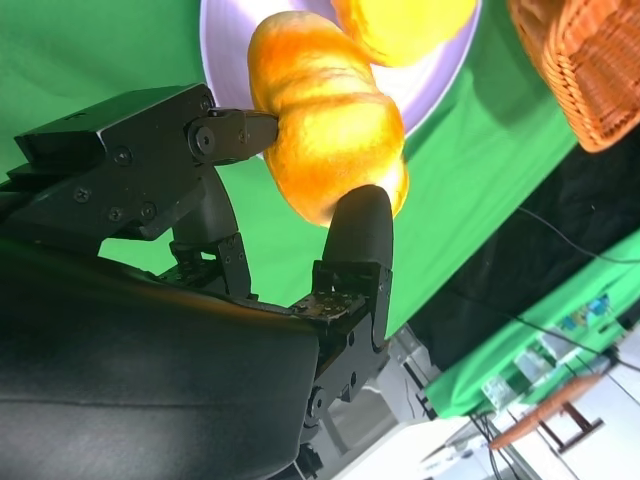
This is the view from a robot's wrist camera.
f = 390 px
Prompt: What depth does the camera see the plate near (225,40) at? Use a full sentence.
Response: From the viewpoint of this photo, the plate near (225,40) is 21.3 cm away.

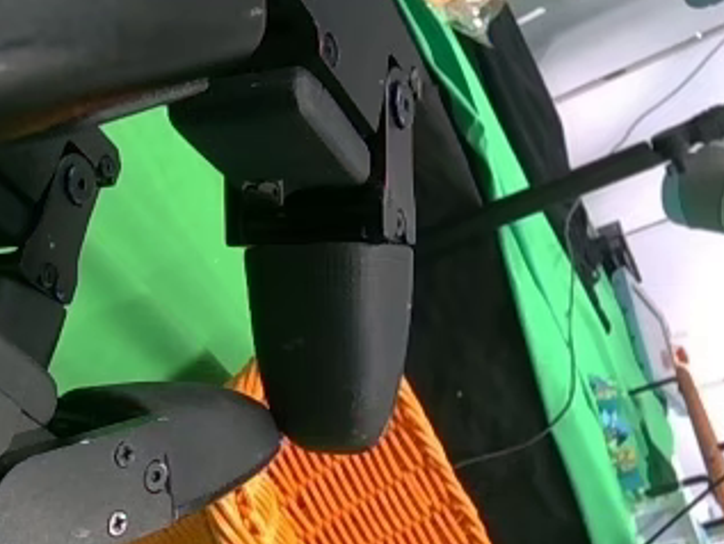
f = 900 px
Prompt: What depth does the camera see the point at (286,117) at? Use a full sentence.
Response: From the viewpoint of this photo, the point at (286,117) is 11.6 cm away.

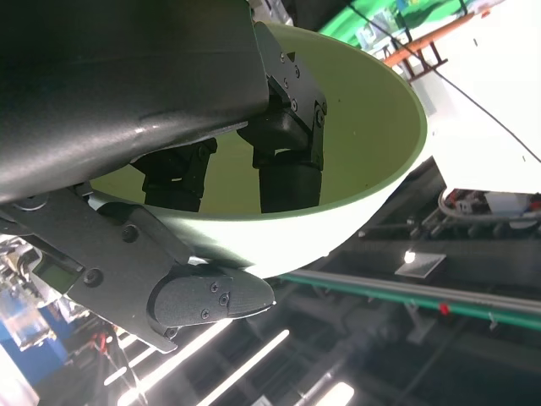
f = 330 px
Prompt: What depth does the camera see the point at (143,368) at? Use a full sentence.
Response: From the viewpoint of this photo, the point at (143,368) is 435.8 cm away.

